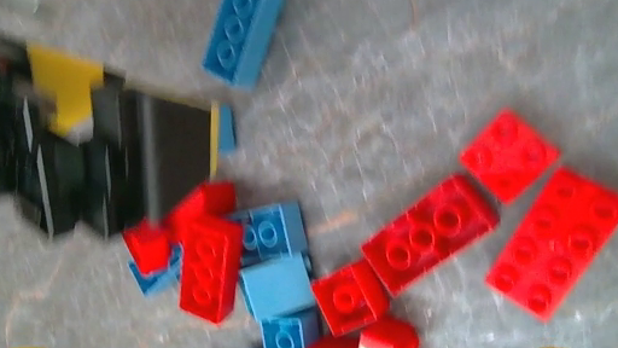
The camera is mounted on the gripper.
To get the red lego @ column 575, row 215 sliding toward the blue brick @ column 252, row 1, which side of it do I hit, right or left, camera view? Right
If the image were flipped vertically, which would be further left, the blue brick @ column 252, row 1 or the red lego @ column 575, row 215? The blue brick
